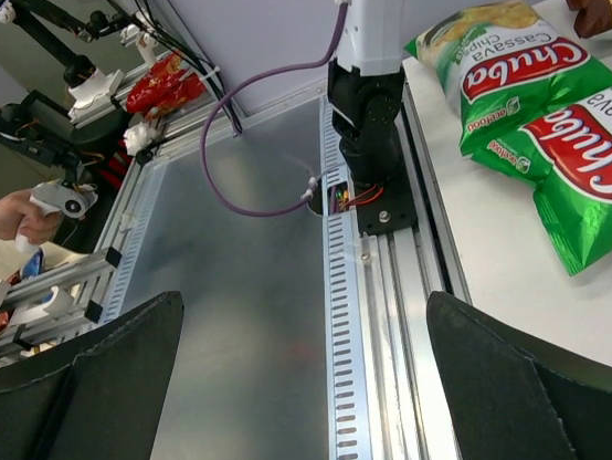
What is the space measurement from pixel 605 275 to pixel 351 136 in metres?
0.29

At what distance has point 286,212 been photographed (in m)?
0.61

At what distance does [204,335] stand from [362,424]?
24.1cm

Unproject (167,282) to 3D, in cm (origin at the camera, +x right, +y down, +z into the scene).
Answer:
(-20.6, 7.8, 64.1)

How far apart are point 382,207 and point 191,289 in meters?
0.29

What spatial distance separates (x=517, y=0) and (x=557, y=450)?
0.66 m

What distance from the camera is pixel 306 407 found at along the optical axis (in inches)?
16.39

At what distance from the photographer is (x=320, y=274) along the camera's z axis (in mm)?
514

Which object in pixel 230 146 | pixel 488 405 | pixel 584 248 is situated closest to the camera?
pixel 488 405

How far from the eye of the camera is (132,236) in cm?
77.1

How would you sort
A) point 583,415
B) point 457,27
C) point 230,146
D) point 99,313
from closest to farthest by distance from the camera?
1. point 583,415
2. point 457,27
3. point 99,313
4. point 230,146

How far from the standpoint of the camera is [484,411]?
100mm

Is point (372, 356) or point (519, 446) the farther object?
point (372, 356)

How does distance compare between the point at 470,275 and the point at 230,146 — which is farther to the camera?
the point at 230,146

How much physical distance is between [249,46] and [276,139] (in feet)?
0.56

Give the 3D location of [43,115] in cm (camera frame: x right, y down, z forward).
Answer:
(-103.3, -45.0, 170.3)

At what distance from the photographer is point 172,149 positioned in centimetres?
91.8

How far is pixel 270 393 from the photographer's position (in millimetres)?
445

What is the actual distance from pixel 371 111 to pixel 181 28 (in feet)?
1.41

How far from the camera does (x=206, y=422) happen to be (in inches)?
17.97

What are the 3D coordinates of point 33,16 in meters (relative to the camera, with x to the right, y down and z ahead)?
(-0.737, -0.578, 1.176)

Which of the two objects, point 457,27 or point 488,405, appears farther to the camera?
point 457,27

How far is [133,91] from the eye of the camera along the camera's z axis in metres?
1.01
